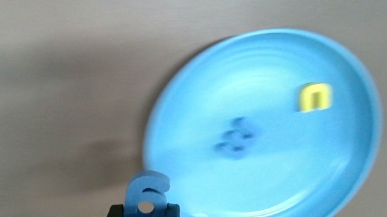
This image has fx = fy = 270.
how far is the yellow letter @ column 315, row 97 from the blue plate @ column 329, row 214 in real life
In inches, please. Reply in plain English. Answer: The distance from the blue plate @ column 329, row 214 to the yellow letter @ column 315, row 97 is 4.3 in.
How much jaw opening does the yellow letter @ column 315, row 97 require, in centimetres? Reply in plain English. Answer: The yellow letter @ column 315, row 97 measures 2.8 cm across.
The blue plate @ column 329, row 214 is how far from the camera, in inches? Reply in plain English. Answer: Looking through the camera, the blue plate @ column 329, row 214 is about 9.8 in away.
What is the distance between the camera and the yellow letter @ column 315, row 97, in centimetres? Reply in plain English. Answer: Along the camera's viewing axis, the yellow letter @ column 315, row 97 is 23.3 cm out.
